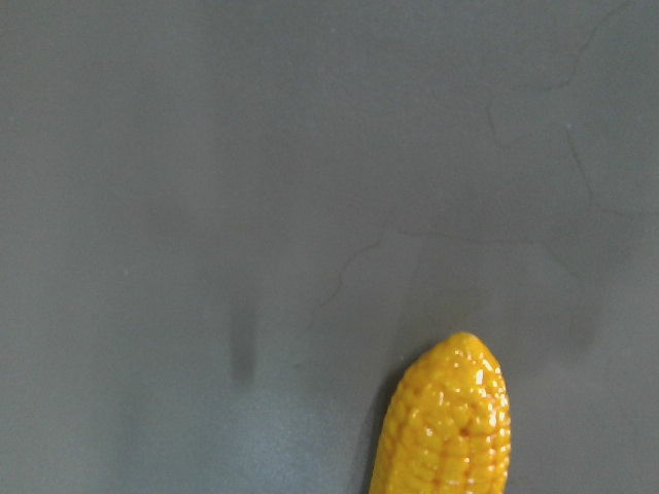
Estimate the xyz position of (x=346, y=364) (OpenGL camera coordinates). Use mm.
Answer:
(6, -42, -166)

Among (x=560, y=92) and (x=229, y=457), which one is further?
(x=229, y=457)

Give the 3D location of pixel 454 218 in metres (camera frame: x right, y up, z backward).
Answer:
(0.040, 0.008, -0.151)

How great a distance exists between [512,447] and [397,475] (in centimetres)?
5.5

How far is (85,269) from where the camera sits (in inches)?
6.19

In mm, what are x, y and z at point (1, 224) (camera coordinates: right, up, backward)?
(-106, 7, -153)

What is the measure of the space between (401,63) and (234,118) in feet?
0.170

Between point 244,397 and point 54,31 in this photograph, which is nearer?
point 54,31

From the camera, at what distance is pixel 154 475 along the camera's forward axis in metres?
0.181

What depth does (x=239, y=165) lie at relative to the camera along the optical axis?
0.147 metres

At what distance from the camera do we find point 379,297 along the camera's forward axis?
159 millimetres

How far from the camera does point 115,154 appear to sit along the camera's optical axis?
0.146m

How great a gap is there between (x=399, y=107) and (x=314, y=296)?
0.066 metres

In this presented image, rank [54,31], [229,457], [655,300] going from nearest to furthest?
1. [54,31]
2. [655,300]
3. [229,457]

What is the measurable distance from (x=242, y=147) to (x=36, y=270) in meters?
0.082

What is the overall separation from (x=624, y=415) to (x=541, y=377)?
1.40 inches

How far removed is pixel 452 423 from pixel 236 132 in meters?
0.107

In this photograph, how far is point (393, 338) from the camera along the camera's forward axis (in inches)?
6.42

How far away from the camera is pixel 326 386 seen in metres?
0.169

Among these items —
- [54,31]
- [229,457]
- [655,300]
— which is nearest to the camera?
[54,31]

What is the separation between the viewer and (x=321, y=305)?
0.160 meters

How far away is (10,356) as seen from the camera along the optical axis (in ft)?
0.551
